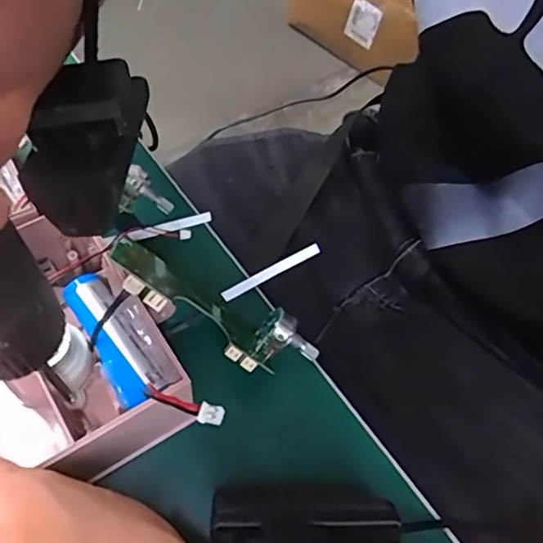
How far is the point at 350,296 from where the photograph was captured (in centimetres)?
44.6

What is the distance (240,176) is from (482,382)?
25.9cm

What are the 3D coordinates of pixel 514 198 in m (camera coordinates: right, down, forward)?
(0.146, -0.044, 0.347)

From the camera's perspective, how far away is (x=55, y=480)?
0.610ft

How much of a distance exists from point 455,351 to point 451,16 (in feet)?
0.86

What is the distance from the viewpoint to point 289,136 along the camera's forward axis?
1.714 ft

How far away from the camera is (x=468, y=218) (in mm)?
380

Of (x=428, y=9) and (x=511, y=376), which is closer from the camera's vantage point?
(x=428, y=9)

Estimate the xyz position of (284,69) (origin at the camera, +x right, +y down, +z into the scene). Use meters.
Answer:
(0.031, -0.488, 1.393)

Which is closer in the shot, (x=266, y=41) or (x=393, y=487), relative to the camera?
(x=393, y=487)

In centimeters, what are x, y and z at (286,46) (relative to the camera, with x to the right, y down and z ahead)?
(3.9, -57.5, 147.3)

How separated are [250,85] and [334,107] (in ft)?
0.85

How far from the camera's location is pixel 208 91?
146.1 cm

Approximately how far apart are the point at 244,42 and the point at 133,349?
1.33m

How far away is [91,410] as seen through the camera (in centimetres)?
25.4

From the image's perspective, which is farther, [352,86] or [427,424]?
[352,86]

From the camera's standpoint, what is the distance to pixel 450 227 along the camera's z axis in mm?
389

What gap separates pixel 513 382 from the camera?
43.2 centimetres

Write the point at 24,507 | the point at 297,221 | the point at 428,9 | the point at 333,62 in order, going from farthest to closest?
1. the point at 333,62
2. the point at 297,221
3. the point at 428,9
4. the point at 24,507

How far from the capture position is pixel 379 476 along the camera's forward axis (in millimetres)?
255

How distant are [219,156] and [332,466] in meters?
0.33

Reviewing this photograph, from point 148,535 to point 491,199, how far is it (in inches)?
11.21

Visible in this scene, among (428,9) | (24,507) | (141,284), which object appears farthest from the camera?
(428,9)
